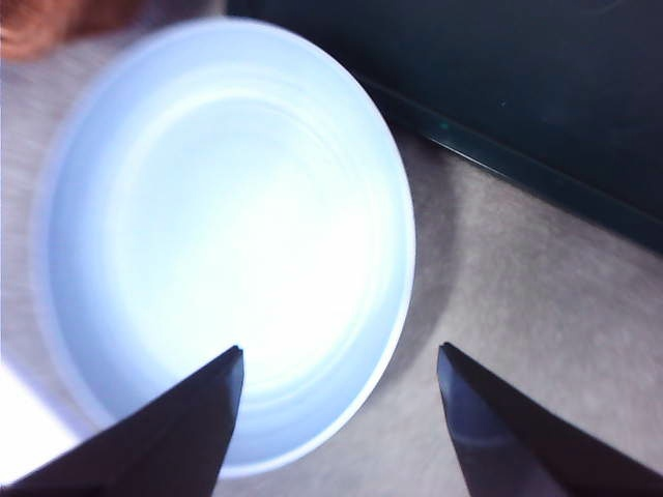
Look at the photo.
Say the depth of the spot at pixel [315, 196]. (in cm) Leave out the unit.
21.2

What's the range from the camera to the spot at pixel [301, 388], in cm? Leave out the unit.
21.0

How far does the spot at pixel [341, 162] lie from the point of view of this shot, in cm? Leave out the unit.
20.7

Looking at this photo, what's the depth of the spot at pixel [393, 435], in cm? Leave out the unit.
19.9

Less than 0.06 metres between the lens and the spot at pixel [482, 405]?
no

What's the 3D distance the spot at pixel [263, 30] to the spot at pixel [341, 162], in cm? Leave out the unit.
6.1

